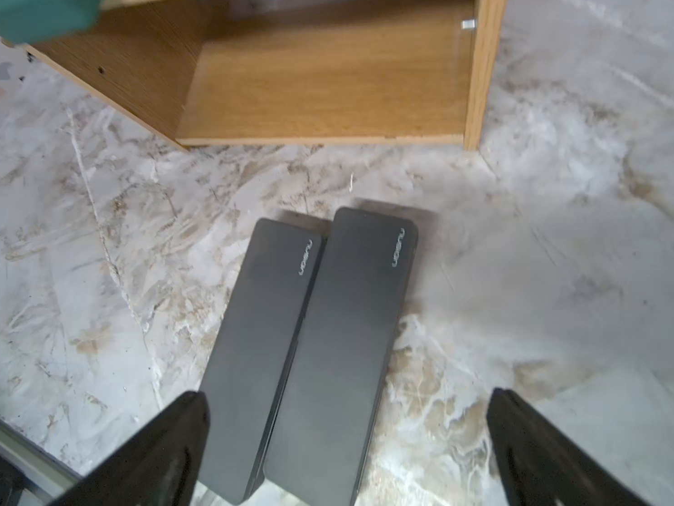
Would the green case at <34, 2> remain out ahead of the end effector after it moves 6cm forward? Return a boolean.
True
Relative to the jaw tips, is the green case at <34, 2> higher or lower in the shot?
Higher.
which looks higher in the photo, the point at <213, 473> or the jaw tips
The jaw tips.
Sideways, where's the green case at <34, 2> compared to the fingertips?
Left 0.133m.
